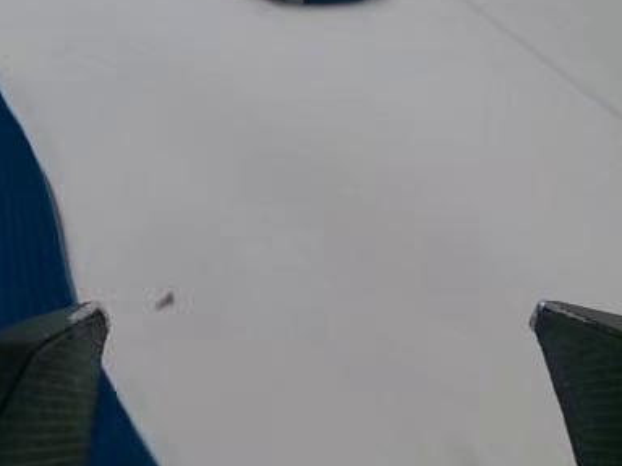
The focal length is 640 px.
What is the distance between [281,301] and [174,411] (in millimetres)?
48

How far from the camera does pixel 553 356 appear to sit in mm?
98

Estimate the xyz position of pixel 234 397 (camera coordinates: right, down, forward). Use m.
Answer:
(-0.021, 0.044, 0.167)

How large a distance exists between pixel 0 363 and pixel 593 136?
0.271m

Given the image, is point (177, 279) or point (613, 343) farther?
point (177, 279)

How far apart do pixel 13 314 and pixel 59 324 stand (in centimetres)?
9.8

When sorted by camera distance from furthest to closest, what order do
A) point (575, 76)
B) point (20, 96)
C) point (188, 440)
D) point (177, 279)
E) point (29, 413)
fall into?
point (575, 76) → point (20, 96) → point (177, 279) → point (188, 440) → point (29, 413)

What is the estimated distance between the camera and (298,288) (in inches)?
7.73

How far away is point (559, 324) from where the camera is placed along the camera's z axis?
0.095 meters

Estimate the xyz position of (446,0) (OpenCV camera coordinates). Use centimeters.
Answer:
(7.2, -12.5, 35.1)

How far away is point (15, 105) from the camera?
0.237m

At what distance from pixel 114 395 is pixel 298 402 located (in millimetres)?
49

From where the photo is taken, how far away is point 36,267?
18.0 cm

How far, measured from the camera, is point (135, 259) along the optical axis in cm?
19.6

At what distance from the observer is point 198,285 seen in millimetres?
192

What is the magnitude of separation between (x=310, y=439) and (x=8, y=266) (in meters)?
0.099

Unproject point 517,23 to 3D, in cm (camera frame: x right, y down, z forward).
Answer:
(10.9, -11.1, 34.5)

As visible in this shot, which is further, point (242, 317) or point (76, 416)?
point (242, 317)

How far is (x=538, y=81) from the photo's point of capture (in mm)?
306

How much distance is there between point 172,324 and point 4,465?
12.0 cm

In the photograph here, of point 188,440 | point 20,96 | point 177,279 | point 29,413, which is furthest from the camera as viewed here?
point 20,96

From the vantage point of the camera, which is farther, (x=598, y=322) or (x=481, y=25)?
(x=481, y=25)

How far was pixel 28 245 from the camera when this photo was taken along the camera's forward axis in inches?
7.28
